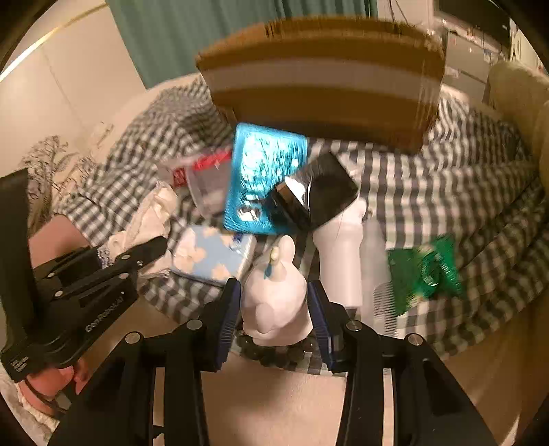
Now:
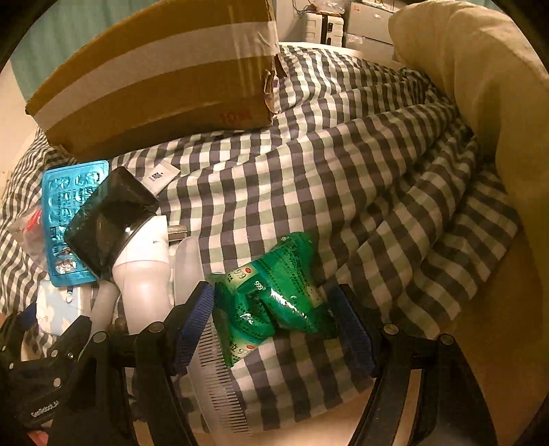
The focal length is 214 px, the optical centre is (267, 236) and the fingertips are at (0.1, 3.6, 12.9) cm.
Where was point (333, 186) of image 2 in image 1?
[463, 210]
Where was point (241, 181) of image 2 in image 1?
[408, 191]
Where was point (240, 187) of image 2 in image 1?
[406, 195]
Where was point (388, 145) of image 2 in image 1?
[494, 190]
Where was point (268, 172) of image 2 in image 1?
[425, 189]
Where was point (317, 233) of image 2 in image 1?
[454, 238]
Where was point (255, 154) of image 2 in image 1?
[413, 174]
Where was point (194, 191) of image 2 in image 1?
[375, 188]
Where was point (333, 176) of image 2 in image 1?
[464, 203]
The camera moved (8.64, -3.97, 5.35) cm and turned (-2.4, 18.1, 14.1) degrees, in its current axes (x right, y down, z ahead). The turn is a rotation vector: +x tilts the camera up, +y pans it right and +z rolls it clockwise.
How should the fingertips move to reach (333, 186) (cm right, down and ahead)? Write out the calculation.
Match in image 1: (463, 210)
Lens distortion: too large to triangulate
Estimated depth ≈ 14.7 cm
Right of the camera ≈ 4.8 cm
Down from the camera ≈ -3.6 cm
Offset = (right, down, depth) − fingertips = (4.8, -3.6, 14.7) − (0.1, 3.6, 12.9) = (4.7, -7.2, 1.8) cm
If I closed now, would that point be between the fingertips? no
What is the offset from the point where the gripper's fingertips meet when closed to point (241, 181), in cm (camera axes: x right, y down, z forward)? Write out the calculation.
Match in image 1: (408, 191)
Lens distortion: too large to triangulate
Estimated depth ≈ 16.2 cm
Right of the camera = (x − centre x) × depth ÷ focal length = (241 − 267) × 16.2 ÷ 214 = -2.0 cm
Down from the camera = (y − centre y) × depth ÷ focal length = (181 − 236) × 16.2 ÷ 214 = -4.2 cm
Offset = (right, down, depth) − fingertips = (-2.0, -4.2, 16.2) − (0.1, 3.6, 12.9) = (-2.1, -7.8, 3.3) cm
If I closed now, would that point be between the fingertips? no
